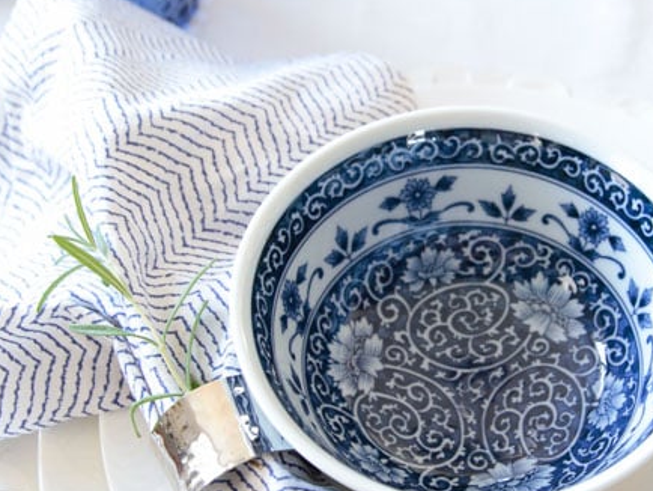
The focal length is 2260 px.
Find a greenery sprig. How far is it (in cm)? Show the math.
Position in the image: (110, 274)
Endpoints: (65, 228), (194, 386)
Size in the image = √((194 - 65)² + (386 - 228)²) = 204 px
Actual size ≈ 6.2 cm
Distance = focal length × actual size / size in the image = 2260 × 6.2 / 204 = 68.7 cm
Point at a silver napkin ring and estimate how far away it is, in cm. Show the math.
Position in the image: (212, 433)
Endpoints: (170, 467), (250, 399)
Size in the image = √((250 - 170)² + (467 - 399)²) = 105 px
Actual size ≈ 3.0 cm
Distance = focal length × actual size / size in the image = 2260 × 3.0 / 105 = 64.6 cm
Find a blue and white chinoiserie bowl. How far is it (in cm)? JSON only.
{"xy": [473, 312], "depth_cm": 72.7}
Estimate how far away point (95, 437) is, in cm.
70.3
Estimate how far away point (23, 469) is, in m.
0.706
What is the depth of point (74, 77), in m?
0.757
